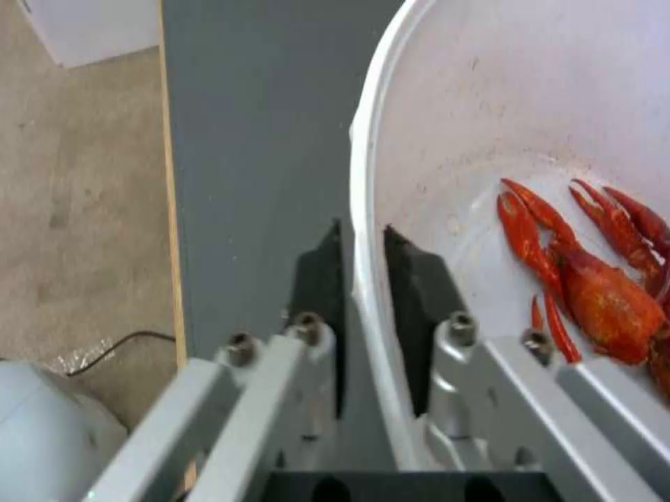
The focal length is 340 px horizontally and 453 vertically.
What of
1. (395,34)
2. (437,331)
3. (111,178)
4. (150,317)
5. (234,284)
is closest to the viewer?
(437,331)

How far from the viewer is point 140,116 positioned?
3.783 feet

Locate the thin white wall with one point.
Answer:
(363, 279)

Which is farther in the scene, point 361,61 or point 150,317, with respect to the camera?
point 150,317

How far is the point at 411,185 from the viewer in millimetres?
168

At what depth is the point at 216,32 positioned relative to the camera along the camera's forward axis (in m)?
0.244

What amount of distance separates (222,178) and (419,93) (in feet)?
0.386

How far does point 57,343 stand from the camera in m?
0.885

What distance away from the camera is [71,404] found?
2.148 feet

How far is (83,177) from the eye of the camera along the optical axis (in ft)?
3.470

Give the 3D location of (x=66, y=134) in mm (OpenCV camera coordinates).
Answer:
(-891, -288, 1111)

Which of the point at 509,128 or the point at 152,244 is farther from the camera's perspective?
the point at 152,244

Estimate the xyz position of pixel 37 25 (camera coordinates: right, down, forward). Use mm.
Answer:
(-982, -556, 1107)

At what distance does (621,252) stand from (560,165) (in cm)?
5.1

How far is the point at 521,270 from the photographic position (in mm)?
178

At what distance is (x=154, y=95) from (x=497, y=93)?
1290mm

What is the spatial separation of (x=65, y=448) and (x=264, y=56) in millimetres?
676

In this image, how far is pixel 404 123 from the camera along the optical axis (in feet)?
0.487
